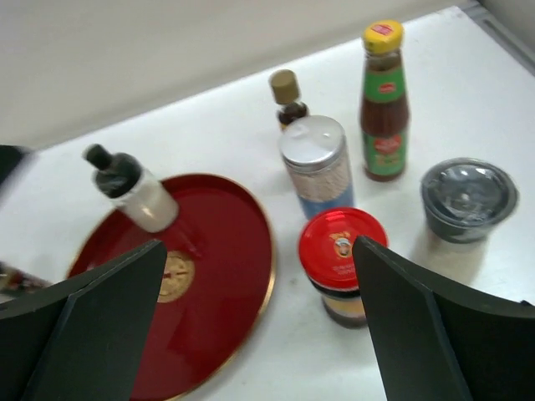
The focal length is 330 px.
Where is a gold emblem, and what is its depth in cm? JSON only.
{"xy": [179, 273], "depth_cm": 42.4}
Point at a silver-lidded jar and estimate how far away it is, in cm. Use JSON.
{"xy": [313, 145], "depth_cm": 28.2}
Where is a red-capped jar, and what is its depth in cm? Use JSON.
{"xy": [329, 234], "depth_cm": 24.8}
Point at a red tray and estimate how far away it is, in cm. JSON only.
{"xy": [218, 281], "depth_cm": 40.2}
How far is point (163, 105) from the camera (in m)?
0.684
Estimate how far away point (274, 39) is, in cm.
61.8
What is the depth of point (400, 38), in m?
0.274
